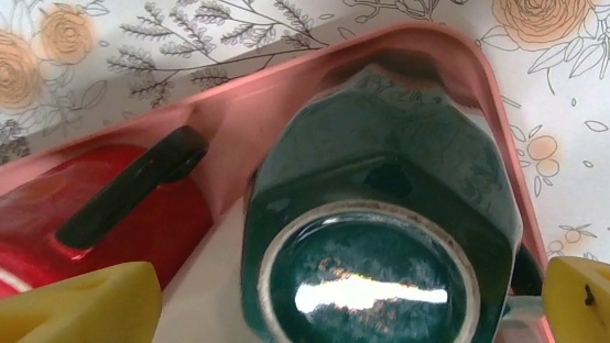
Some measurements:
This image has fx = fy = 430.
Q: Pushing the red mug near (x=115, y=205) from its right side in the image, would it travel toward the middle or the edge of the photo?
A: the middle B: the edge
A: B
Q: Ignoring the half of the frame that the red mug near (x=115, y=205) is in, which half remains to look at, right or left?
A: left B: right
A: B
